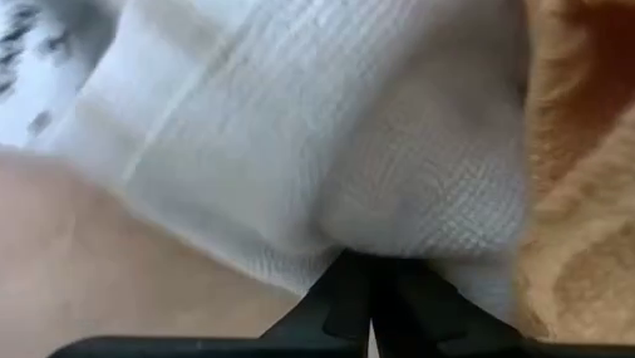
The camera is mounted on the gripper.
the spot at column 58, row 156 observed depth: 9.5 cm.
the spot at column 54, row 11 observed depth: 9.7 cm.
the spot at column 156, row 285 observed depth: 10.5 cm.
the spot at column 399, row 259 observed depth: 8.9 cm.
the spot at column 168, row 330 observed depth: 10.6 cm.
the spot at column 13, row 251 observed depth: 9.2 cm.
